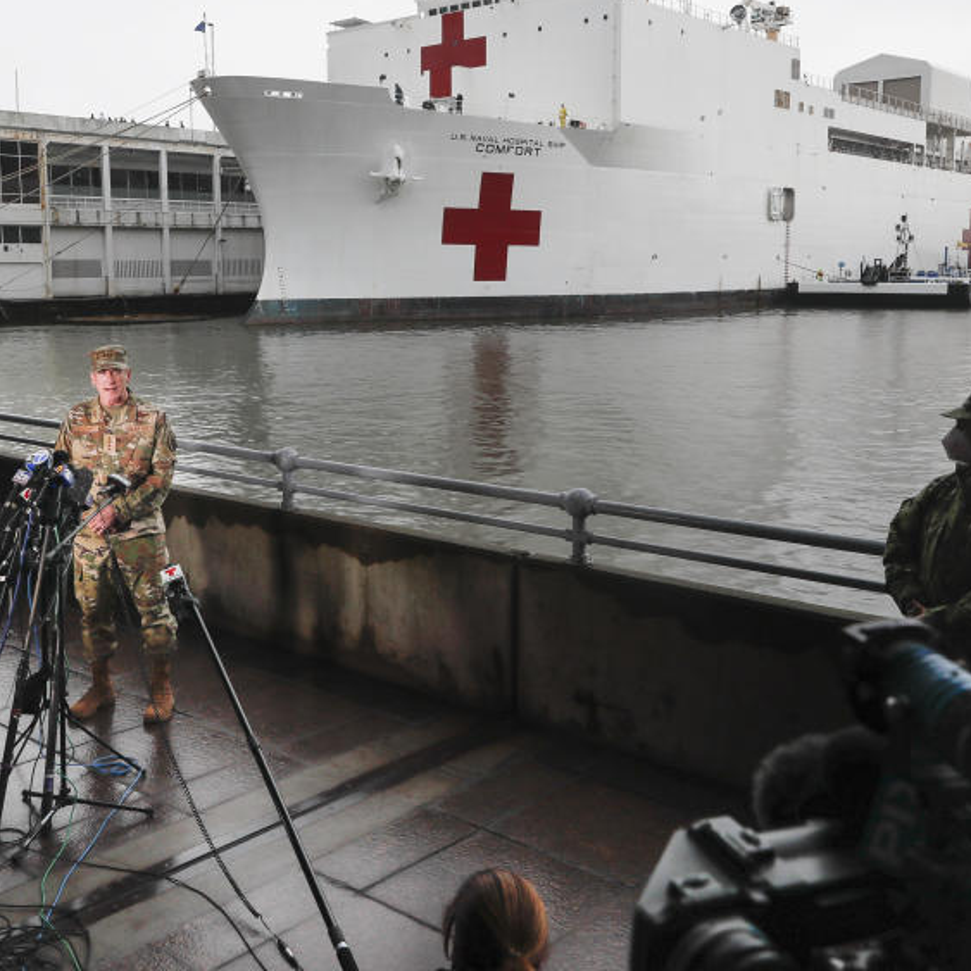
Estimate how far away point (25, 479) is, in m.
3.467
